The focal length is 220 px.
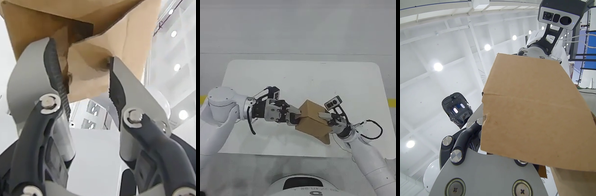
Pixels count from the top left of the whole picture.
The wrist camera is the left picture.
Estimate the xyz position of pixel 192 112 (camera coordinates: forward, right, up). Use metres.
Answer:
(6.636, 2.934, -0.443)

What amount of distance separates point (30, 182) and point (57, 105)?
30 mm

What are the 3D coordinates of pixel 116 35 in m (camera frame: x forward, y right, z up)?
(0.119, 0.011, 0.036)

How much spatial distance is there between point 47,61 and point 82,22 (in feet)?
0.099

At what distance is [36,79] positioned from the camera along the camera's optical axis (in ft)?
0.325

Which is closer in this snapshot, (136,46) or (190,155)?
(190,155)

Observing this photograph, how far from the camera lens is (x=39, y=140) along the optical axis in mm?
82

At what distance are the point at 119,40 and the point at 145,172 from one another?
2.89 inches

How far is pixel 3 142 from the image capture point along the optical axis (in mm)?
349

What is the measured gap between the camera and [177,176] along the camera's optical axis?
0.231 feet

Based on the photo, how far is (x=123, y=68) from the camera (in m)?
0.118

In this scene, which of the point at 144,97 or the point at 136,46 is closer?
the point at 144,97

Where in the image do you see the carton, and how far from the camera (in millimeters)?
(78, 1), 104 millimeters

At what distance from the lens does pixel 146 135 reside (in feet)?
0.280

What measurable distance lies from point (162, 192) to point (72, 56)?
0.267ft

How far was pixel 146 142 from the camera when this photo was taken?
0.084 meters

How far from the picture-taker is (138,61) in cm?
15.1
